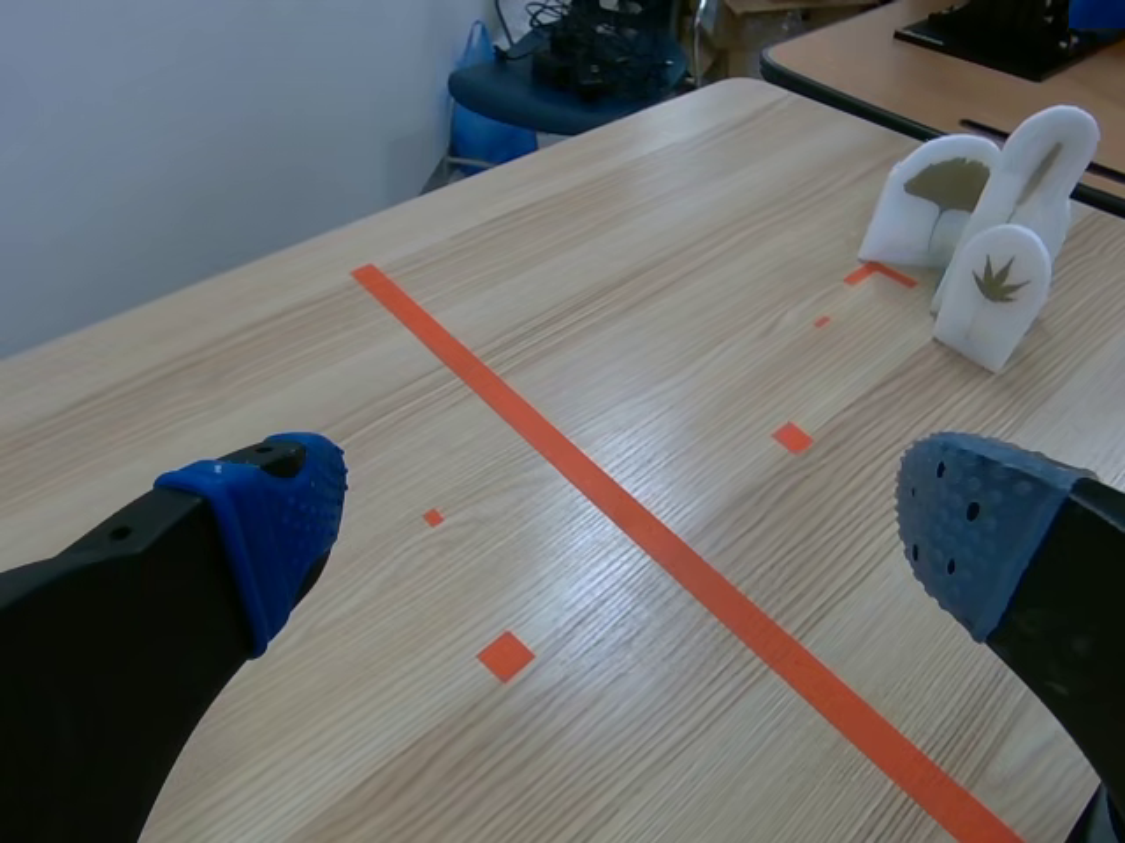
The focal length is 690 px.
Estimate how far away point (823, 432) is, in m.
0.426
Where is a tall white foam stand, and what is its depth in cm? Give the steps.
Position in the image: (997, 276)
Edges: (956, 350), (1030, 228)
Span in pixels = √((1030 − 956)² + (350 − 228)²) = 143 px
True span ≈ 8.9 cm
Depth = focal length × true span / span in pixels = 690 × 8.9 / 143 = 42.9 cm
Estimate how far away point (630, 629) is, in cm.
33.8
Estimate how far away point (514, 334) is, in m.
0.487
